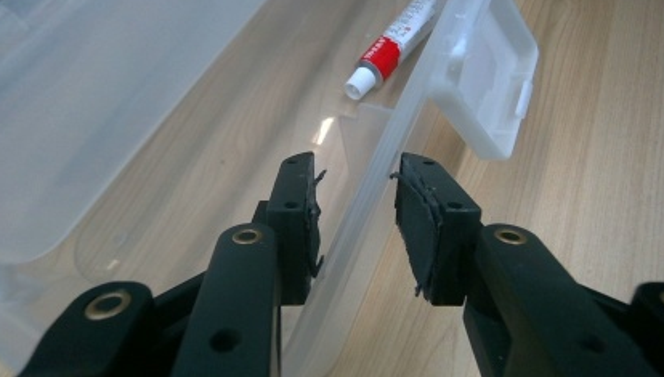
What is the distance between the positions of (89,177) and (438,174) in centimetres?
24.0

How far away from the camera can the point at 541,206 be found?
0.184 m

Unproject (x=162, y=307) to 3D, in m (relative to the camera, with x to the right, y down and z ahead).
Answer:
(-0.031, 0.022, 0.063)

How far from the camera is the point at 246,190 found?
21.3 centimetres

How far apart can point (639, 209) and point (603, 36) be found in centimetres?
12.8

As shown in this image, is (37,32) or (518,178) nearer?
(518,178)

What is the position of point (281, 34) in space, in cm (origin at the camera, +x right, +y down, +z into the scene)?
(-4.0, -12.3, 27.6)

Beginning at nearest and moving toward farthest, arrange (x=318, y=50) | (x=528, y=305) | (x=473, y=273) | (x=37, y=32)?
(x=528, y=305), (x=473, y=273), (x=318, y=50), (x=37, y=32)

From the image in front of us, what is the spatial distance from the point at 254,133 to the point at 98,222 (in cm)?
11.2

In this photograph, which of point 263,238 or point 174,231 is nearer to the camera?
point 263,238

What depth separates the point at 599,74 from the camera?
8.56 inches

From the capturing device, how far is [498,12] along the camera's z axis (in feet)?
0.481

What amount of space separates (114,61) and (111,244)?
0.546 feet

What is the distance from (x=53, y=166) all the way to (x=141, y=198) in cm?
8.2

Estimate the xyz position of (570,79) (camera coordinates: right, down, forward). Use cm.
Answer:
(15.1, -6.9, 21.9)

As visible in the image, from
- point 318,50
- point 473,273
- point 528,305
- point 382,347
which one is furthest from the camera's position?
point 318,50

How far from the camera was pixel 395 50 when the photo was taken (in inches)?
8.88

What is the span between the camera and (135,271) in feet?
0.649

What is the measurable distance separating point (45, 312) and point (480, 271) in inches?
9.23

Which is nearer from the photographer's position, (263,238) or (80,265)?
(263,238)

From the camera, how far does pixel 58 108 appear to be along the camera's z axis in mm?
270

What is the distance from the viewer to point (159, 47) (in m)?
0.289

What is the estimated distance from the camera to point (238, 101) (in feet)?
0.813
